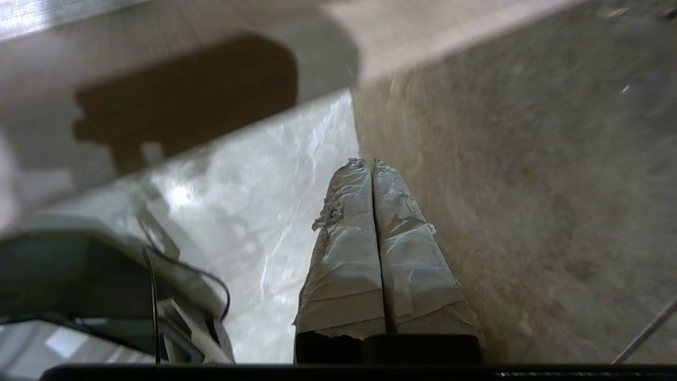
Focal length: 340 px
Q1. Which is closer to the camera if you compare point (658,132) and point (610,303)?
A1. point (658,132)

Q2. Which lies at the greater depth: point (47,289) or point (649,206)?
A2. point (47,289)

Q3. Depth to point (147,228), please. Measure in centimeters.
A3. 59.2

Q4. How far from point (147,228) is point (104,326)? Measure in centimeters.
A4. 21.7

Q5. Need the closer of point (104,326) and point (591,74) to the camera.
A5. point (591,74)

